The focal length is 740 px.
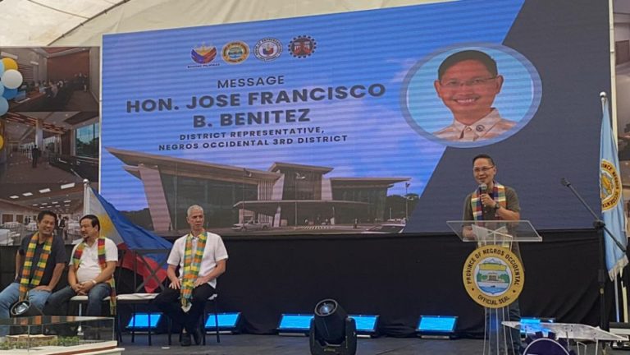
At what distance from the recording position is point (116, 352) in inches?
142

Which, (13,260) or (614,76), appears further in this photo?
(13,260)

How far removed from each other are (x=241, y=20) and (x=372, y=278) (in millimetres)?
2926

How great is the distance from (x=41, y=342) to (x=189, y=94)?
409cm

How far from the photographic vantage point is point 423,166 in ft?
20.5

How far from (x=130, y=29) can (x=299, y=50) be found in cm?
225

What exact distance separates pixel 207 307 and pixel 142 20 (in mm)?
3294

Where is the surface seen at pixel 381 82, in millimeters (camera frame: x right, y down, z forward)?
(573, -822, 6434)

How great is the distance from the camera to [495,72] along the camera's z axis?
614 cm

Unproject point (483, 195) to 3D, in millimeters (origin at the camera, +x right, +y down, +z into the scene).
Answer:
(889, 93, 3908)

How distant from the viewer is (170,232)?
22.4ft

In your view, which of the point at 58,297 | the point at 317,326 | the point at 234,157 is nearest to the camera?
the point at 317,326

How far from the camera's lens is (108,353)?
11.4 ft

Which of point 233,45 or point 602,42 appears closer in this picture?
point 602,42

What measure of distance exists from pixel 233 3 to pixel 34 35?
2399 mm

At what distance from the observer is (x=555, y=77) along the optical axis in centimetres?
597

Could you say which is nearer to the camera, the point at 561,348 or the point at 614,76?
the point at 561,348

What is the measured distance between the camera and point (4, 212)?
24.0ft

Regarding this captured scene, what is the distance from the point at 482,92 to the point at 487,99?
0.07m

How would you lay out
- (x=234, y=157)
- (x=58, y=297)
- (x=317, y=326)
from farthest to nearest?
(x=234, y=157) > (x=58, y=297) > (x=317, y=326)

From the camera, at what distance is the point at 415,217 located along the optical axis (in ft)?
20.4

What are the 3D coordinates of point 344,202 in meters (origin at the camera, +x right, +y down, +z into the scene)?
(0.25, 0.22, 6.42)

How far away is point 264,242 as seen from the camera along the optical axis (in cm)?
639
